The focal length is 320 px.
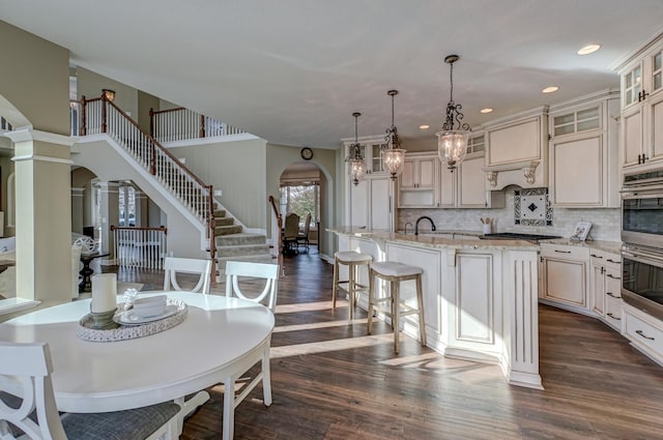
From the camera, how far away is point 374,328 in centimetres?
342

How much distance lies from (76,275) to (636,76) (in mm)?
6407

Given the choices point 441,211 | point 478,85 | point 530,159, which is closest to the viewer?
point 478,85

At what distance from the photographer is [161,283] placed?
5.54 m

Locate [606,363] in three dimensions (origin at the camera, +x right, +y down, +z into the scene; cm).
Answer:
(226, 118, 261)

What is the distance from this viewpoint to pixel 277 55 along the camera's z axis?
2.79m

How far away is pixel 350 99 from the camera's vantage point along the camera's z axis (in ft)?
12.8

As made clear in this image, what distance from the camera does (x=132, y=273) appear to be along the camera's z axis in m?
6.30

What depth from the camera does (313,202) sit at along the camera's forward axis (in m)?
11.3

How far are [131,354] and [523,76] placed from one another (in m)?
3.91

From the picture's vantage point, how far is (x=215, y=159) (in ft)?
24.3

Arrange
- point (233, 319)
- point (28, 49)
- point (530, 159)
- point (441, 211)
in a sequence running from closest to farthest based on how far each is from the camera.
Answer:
point (233, 319) < point (28, 49) < point (530, 159) < point (441, 211)

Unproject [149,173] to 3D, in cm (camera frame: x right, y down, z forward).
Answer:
(-364, -93, 638)

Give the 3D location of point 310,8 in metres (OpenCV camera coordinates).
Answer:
(-0.14, -1.42, 2.13)

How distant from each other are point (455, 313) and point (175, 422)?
2.24 meters

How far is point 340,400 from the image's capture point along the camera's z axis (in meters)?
2.13

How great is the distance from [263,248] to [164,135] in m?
4.22

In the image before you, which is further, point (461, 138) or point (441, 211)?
point (441, 211)

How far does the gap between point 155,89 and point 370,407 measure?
12.6ft

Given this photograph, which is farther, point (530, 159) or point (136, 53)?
point (530, 159)

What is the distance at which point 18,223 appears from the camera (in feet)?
8.09

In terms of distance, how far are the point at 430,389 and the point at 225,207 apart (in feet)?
20.5

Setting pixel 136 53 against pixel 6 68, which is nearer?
pixel 6 68
